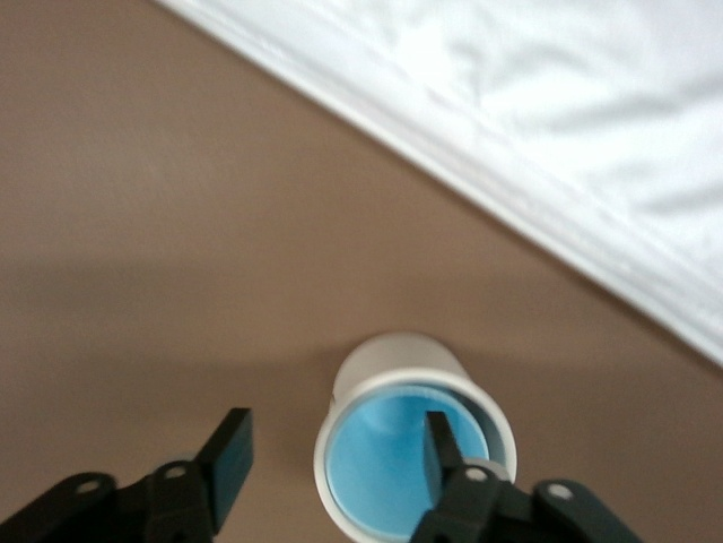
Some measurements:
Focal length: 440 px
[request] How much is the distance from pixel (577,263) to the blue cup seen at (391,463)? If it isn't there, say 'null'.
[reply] 16.6cm
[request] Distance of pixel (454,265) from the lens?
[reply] 27.6cm
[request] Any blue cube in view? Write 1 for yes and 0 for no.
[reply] 0
